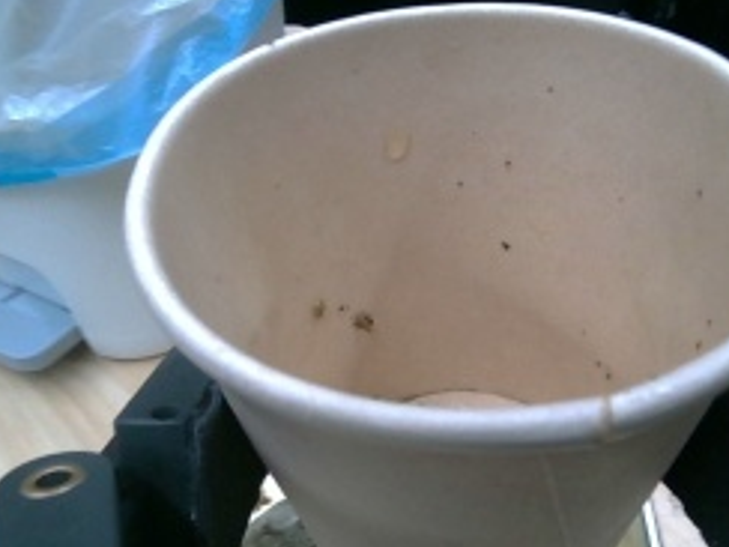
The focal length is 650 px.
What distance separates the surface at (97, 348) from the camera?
Estimated at 36.7 cm.
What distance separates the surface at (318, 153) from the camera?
Estimated at 9.7 cm.
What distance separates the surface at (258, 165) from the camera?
Estimated at 9.0 cm.
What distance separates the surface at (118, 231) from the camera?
Estimated at 30.5 cm.
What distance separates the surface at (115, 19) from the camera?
Estimated at 23.4 cm.
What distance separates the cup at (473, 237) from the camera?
Estimated at 12.0 cm.
